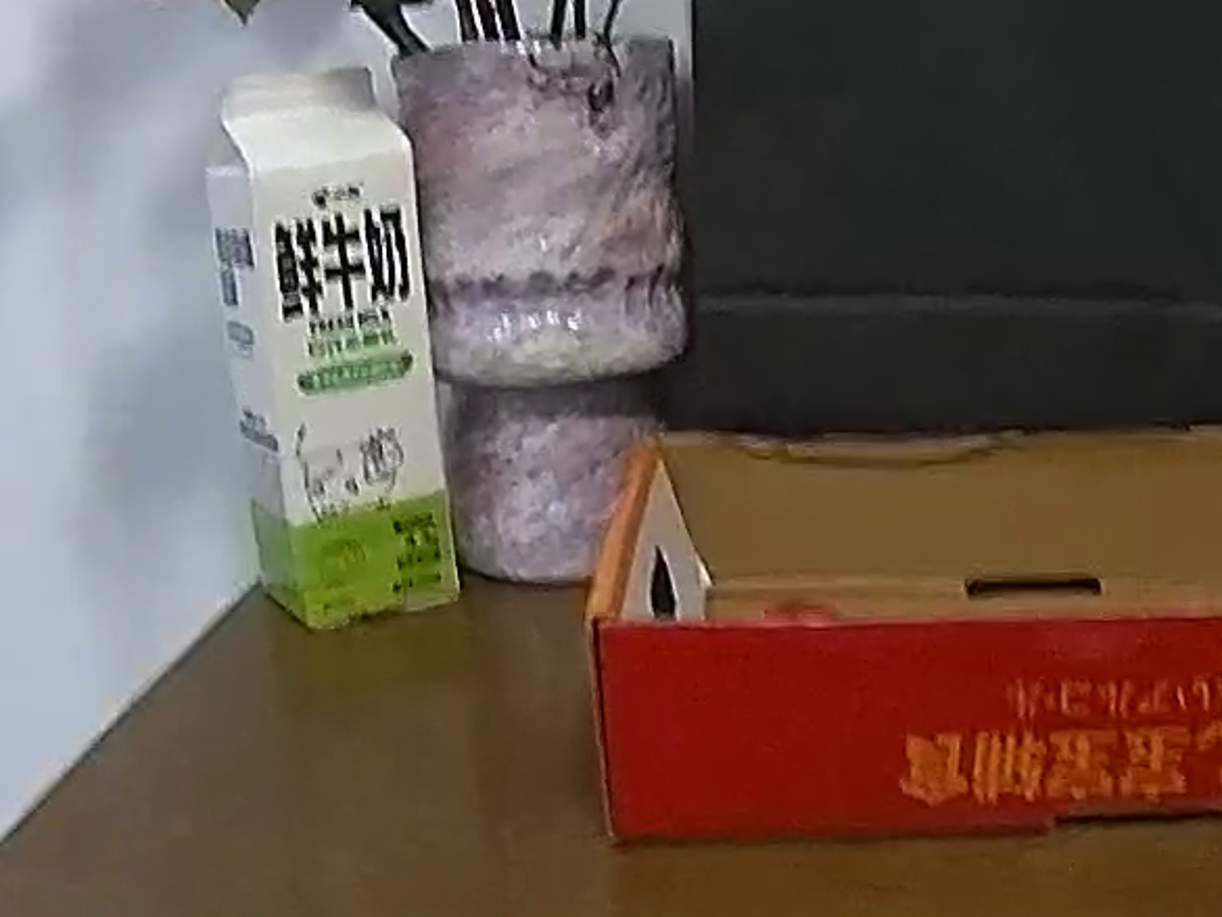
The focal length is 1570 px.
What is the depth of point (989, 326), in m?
0.65
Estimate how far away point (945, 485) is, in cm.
65.4
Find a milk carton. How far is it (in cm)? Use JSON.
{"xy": [312, 189], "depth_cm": 60.4}
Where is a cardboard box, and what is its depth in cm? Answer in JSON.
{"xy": [1124, 623], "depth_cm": 43.2}
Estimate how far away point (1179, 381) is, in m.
0.65
